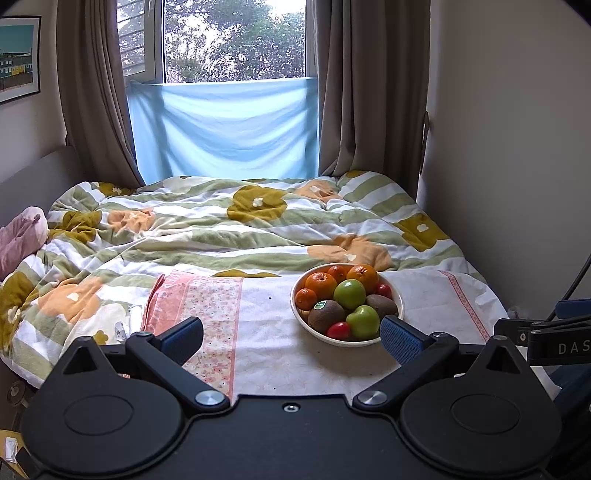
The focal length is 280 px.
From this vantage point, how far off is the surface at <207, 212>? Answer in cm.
113.7

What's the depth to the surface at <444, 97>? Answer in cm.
110.4

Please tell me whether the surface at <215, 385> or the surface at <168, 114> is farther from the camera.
surface at <168, 114>

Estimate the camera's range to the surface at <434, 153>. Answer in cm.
129.8

